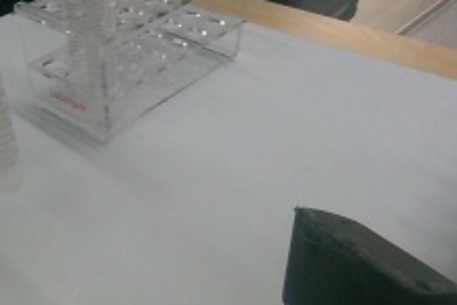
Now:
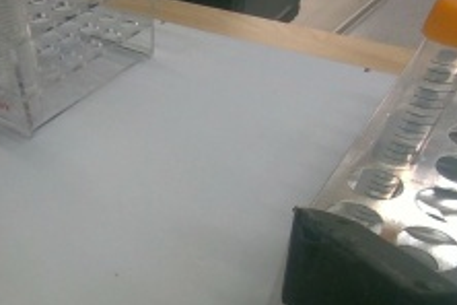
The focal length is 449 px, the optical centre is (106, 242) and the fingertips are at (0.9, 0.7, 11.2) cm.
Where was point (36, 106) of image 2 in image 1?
[115, 109]
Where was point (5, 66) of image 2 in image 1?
[85, 63]
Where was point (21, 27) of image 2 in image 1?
[108, 22]
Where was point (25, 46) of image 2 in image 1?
[112, 43]
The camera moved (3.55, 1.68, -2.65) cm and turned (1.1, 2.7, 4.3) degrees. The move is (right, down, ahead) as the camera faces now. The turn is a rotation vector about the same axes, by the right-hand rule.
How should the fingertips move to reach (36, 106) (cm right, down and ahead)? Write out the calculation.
Same point in image 1: (115, 109)
Lens distortion: small
With the camera's turn undone = (115, 109) rotated by (-1.1, -2.7, -4.3) degrees = (84, 119)
Shift in x = 84 − 36 = 48 px
Pixels from centre = 84 − 106 = -22 px
Depth = (focal length × move right − pixels from centre × move ahead) ÷ shift = (449 × 3.55 − (-22) × (-2.65)) ÷ 48 = (1593.95 − 58.3) ÷ 48 = 1535.65 ÷ 48 = 32.0 cm
Right of the camera = (x − centre x) × depth ÷ focal length = (36 − 106) × 32.0 ÷ 449 = -5.0 cm
Down from the camera = (y − centre y) × depth ÷ focal length = (106 − 242) × 32.0 ÷ 449 = -9.7 cm
From the fingertips = (right, down, depth) − fingertips = (-5.0, -9.7, 32.0) − (0.9, 0.7, 11.2) = (-5.9, -10.4, 20.8) cm
Between the fingers? no
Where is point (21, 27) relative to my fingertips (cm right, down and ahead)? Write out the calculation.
Same point in image 1: (108, 22)
Lens distortion: small
With the camera's turn undone = (108, 22) rotated by (-1.1, -2.7, -4.3) degrees = (71, 33)
Shift in x = 71 − 21 = 50 px
Pixels from centre = 71 − 106 = -35 px
Depth = (focal length × move right − pixels from centre × move ahead) ÷ shift = (449 × 3.55 − (-35) × (-2.65)) ÷ 50 = (1593.95 − 92.75) ÷ 50 = 1501.2 ÷ 50 = 30.0 cm
Right of the camera = (x − centre x) × depth ÷ focal length = (21 − 106) × 30.0 ÷ 449 = -5.7 cm
Down from the camera = (y − centre y) × depth ÷ focal length = (27 − 242) × 30.0 ÷ 449 = -14.4 cm
From the fingertips = (right, down, depth) − fingertips = (-5.7, -14.4, 30.0) − (0.9, 0.7, 11.2) = (-6.6, -15.1, 18.8) cm
Between the fingers? no
